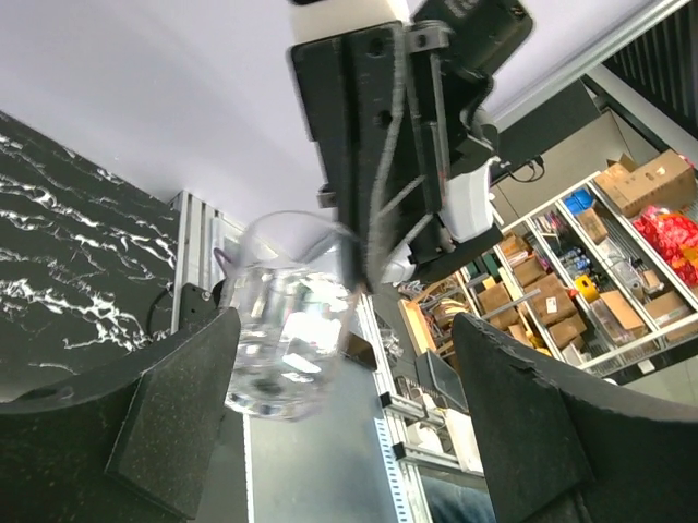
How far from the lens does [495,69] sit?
29.9 cm

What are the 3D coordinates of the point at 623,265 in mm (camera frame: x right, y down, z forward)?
(2318, -2, 3579)

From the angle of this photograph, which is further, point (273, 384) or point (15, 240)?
point (15, 240)

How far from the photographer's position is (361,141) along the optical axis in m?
0.200

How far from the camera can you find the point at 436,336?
3.984 meters

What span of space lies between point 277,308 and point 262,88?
0.582m

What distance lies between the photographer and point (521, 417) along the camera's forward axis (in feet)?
0.296

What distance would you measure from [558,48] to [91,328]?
818 mm

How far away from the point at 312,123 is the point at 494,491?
171 mm

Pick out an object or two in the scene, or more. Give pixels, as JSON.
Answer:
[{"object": "clear glass", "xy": [286, 328]}]

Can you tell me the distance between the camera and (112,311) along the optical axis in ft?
1.712

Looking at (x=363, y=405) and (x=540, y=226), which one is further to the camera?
(x=540, y=226)

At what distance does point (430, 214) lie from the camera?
23.4cm

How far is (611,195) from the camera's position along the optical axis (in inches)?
146.80

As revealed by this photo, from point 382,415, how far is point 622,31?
2.693 ft

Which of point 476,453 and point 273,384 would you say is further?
point 476,453

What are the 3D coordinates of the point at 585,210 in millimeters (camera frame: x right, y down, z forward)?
(2191, -512, 3943)

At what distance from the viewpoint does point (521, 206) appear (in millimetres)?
4367
